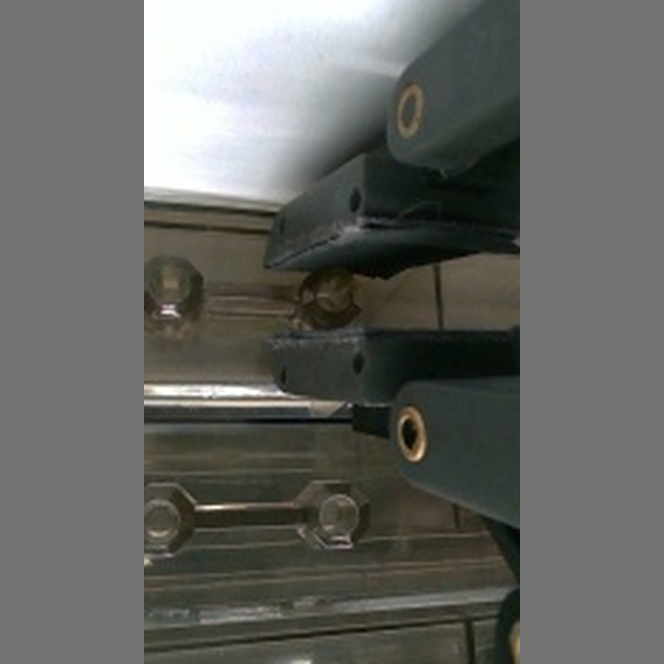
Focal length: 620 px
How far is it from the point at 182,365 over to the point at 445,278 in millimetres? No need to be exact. about 47 mm
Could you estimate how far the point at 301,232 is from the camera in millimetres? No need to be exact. about 87 mm
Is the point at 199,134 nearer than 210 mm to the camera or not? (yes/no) yes
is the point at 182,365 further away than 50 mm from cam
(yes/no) yes
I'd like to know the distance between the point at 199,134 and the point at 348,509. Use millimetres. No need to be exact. about 60 mm
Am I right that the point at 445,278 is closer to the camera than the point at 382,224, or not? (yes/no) no
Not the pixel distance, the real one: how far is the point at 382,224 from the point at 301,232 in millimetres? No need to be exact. about 17 mm
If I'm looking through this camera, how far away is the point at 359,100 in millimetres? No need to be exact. about 82 mm
